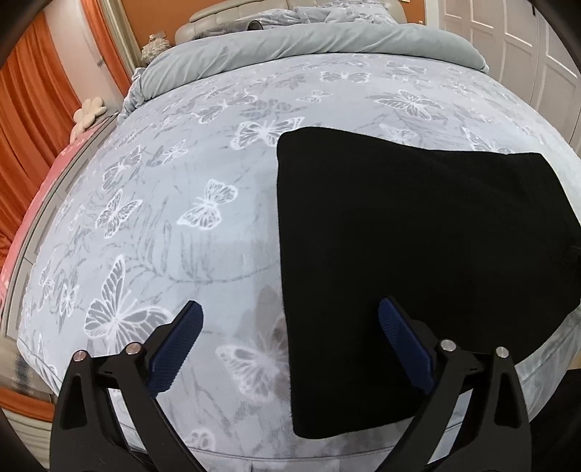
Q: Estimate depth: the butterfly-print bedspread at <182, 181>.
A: Estimated at 28.3 centimetres.
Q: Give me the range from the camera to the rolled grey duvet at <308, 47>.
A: Approximately 64.3 centimetres.
